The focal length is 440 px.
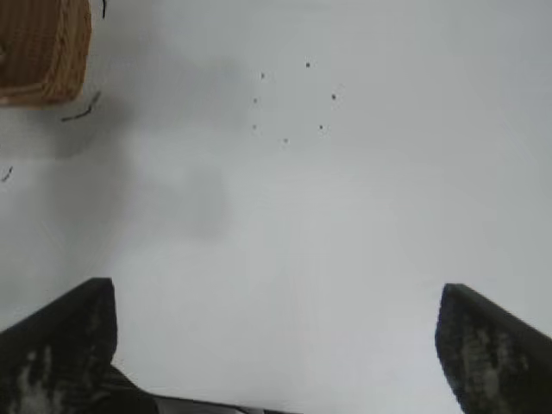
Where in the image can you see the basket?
[43,61]

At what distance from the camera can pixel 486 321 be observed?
9.8cm

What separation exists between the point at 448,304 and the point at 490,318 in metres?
0.019

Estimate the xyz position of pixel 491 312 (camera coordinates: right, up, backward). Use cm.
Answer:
(4.8, -2.6, -10.1)

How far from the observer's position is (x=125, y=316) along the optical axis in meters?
0.339

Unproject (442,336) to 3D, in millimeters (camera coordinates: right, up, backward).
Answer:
(44, -38, -120)

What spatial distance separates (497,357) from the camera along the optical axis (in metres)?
0.095

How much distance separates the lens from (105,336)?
0.372ft

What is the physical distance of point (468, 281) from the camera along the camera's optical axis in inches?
13.64

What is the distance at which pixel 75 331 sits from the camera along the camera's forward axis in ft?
0.321

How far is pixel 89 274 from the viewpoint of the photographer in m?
0.346

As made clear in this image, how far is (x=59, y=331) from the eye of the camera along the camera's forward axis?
0.091 metres
